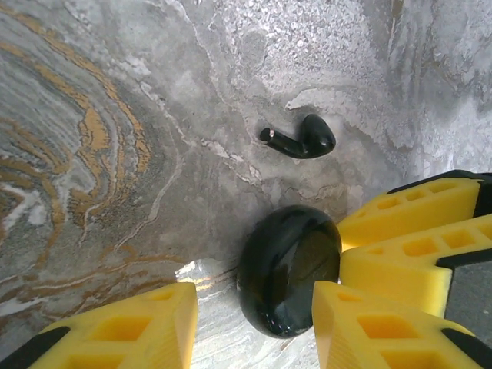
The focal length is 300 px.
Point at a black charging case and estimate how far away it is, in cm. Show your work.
Location: (284, 265)
Edges: (254, 325), (320, 211)
Span in the image = √((320 - 254)² + (325 - 211)²) = 132 px
Real span ≈ 4.7 cm
Depth = focal length · real span / span in the image = 300 · 4.7 / 132 = 10.7 cm
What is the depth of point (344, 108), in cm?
13.7
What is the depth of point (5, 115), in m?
0.062
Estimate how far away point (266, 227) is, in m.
0.107
